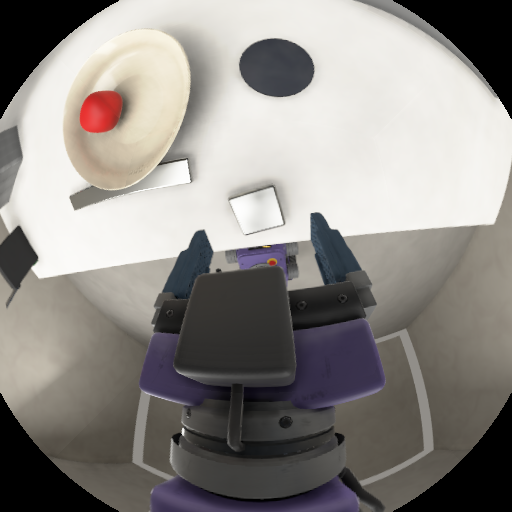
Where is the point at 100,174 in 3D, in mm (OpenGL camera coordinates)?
(-175, 92, -126)

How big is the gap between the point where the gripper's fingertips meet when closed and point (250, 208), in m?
0.046

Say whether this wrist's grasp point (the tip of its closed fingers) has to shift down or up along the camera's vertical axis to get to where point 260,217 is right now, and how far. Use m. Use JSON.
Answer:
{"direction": "up", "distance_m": 0.023}

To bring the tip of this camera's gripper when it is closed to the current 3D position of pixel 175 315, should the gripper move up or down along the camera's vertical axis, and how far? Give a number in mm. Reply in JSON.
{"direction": "down", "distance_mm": 49}

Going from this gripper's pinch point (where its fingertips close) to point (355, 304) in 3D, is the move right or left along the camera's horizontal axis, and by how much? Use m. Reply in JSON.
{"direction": "right", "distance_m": 0.038}

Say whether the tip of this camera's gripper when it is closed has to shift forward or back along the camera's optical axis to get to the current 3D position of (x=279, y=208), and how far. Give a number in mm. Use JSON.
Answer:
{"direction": "forward", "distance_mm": 32}

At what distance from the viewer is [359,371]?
1.62 inches

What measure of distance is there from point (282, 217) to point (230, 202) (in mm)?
61

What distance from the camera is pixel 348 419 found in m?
2.037

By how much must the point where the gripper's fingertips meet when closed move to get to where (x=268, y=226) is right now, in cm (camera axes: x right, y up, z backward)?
(1.3, 1.4, -4.7)

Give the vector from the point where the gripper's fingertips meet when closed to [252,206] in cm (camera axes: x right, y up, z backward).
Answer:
(-0.6, 3.4, -3.0)

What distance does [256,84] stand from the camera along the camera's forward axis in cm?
10.4

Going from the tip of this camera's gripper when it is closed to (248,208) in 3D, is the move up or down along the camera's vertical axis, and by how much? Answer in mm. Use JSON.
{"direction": "up", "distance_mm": 32}

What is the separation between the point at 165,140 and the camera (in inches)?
5.03

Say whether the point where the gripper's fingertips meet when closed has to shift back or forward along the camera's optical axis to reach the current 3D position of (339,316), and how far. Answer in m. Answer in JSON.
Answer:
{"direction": "back", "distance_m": 0.098}

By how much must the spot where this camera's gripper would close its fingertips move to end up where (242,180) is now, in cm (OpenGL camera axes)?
(-1.7, 6.1, -1.9)

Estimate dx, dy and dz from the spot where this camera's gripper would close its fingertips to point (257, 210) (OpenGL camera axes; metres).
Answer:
(-0.001, 0.030, -0.034)

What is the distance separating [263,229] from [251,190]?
0.050m

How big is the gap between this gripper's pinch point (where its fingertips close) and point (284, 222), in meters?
0.058

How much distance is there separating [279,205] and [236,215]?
0.050m
